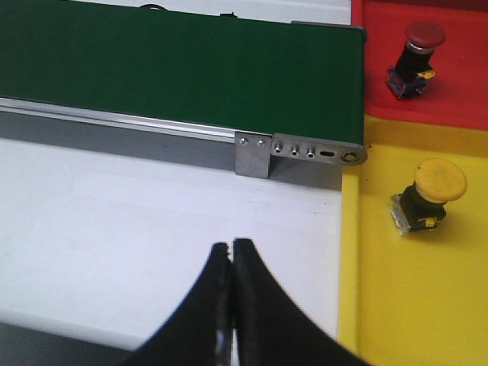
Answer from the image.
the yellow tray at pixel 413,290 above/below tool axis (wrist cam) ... Down: 6 in
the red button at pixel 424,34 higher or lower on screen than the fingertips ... Higher
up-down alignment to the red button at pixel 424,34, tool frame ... Up: 2 in
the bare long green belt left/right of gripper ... Right
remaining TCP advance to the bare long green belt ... 11 in
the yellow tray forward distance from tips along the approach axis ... 7 in
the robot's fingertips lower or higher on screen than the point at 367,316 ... Higher
